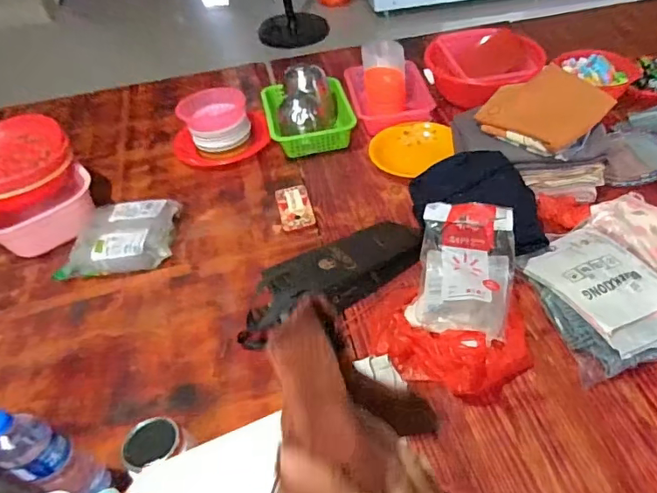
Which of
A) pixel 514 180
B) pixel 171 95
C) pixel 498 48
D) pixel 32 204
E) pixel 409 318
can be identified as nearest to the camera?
pixel 409 318

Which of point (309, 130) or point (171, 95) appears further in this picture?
point (171, 95)

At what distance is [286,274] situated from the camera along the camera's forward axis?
98.7 centimetres

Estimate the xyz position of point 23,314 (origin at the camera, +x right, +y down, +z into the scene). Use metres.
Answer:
(-0.602, 0.140, 1.177)

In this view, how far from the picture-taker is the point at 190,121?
148.8 centimetres

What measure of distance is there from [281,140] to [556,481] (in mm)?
1024

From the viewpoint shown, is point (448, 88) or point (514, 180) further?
point (448, 88)

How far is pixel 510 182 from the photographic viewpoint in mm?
1015

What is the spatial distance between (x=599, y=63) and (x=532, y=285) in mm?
842

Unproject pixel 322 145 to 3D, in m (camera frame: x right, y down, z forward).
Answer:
(-0.006, -0.265, 1.379)

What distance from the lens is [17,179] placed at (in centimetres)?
128.3

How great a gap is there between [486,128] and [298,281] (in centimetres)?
54.6

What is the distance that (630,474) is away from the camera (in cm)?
69.2

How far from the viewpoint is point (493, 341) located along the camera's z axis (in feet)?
2.826

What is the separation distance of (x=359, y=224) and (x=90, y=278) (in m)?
0.586

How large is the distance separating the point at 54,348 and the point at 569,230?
1.055 metres

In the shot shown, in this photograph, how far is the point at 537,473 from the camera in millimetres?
720

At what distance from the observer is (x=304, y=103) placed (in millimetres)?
1340

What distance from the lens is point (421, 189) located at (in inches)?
42.09

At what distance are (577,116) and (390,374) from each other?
0.706 m

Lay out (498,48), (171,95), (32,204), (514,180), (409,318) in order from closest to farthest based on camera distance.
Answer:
(409,318), (514,180), (32,204), (498,48), (171,95)

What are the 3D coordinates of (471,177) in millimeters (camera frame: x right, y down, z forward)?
(303, -146, 1043)
